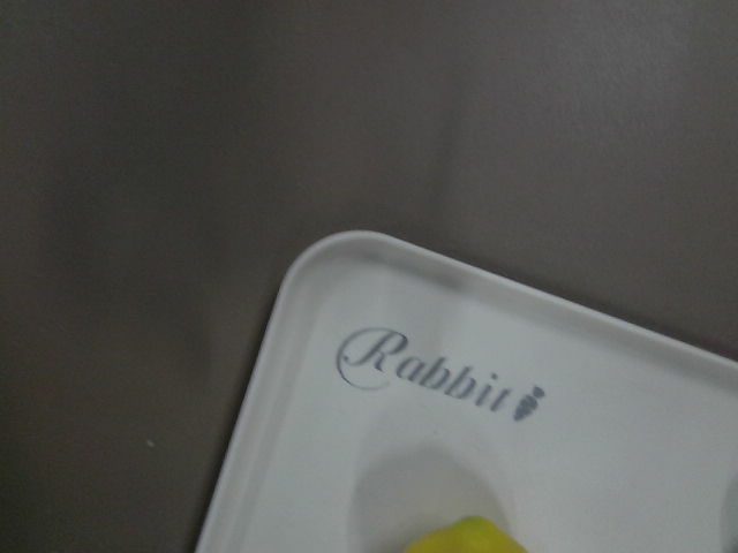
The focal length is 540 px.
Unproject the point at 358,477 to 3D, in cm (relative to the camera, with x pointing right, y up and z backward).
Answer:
(-0.5, -8.3, -22.3)

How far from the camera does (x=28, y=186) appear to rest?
225mm

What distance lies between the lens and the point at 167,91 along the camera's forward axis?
22.6 cm

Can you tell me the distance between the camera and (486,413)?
0.225m

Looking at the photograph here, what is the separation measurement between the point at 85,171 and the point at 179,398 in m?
0.103

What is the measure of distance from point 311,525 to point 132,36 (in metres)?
0.219

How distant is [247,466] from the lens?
0.221 meters

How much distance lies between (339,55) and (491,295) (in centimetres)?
12.0

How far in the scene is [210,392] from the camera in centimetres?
22.6

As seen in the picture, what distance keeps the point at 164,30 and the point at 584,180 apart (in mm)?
189

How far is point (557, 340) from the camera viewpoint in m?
0.226

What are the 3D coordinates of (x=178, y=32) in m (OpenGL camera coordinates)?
(-0.081, 0.104, -0.226)

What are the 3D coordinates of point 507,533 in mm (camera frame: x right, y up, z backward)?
(58, -106, -223)

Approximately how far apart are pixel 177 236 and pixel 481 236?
0.422 feet

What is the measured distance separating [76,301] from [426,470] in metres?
0.163

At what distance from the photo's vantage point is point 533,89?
229mm

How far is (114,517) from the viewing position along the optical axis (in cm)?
22.5

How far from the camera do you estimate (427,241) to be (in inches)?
8.97
